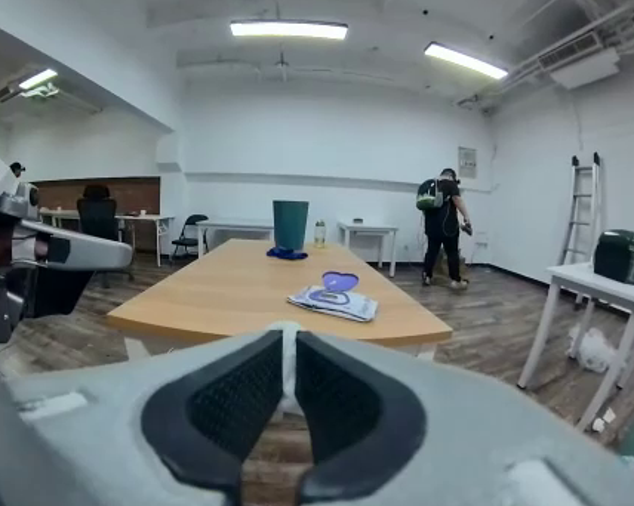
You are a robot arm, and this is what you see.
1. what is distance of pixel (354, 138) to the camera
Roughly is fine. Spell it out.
Three hundred twenty centimetres
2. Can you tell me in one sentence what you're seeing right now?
I see a white-walled room with a wooden table in front of my gripper holding a few items, a person in dark clothes with a backpack standing further back, and white tables and a ladder around the room.
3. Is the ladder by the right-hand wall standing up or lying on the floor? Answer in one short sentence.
The ladder is standing up.
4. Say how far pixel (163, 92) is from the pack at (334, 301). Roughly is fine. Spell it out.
Three hundred fifty-two centimetres
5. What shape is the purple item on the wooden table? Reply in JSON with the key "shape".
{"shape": "heart"}
